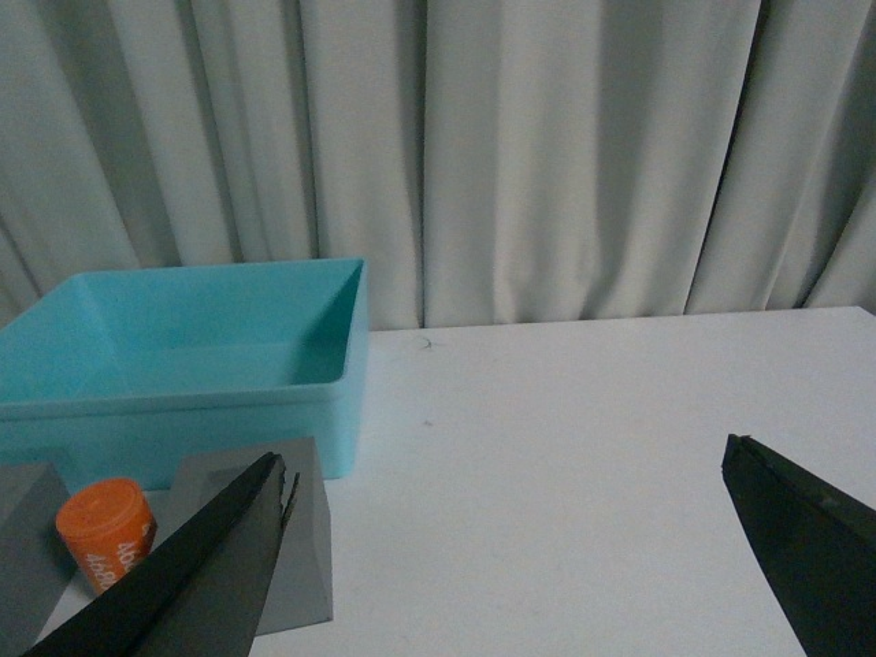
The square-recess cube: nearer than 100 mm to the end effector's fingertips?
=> No
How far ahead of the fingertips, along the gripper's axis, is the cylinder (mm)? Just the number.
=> 141
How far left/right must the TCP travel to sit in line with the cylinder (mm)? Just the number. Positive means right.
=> -203
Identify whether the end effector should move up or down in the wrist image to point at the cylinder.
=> down
